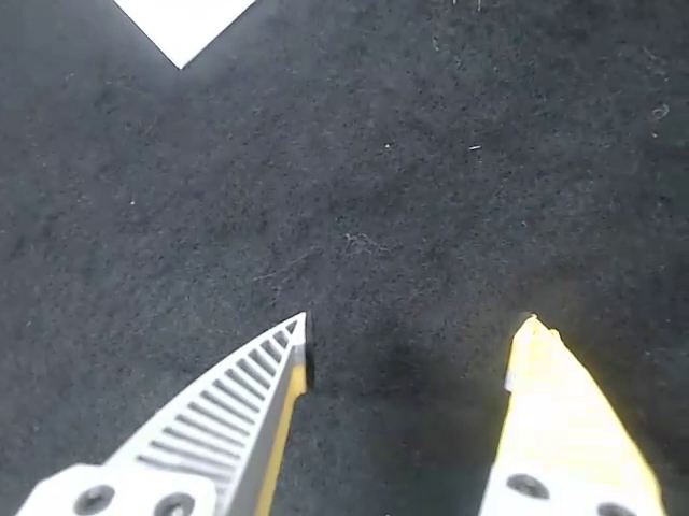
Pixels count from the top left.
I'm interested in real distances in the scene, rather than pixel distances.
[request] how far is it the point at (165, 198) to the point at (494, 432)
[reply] Roughly 12.8 centimetres
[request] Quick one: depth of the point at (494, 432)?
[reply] Roughly 14.0 centimetres
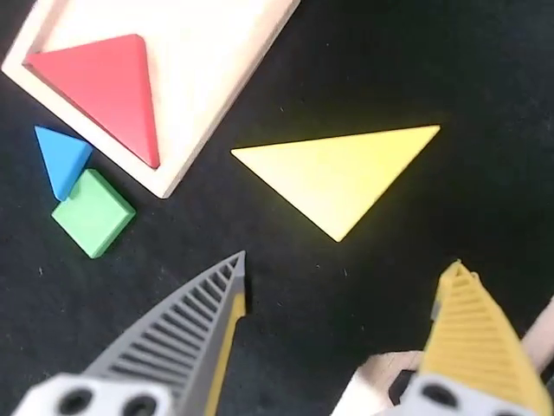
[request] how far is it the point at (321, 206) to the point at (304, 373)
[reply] Roughly 8.6 centimetres
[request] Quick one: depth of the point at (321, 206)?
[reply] Roughly 19.2 centimetres
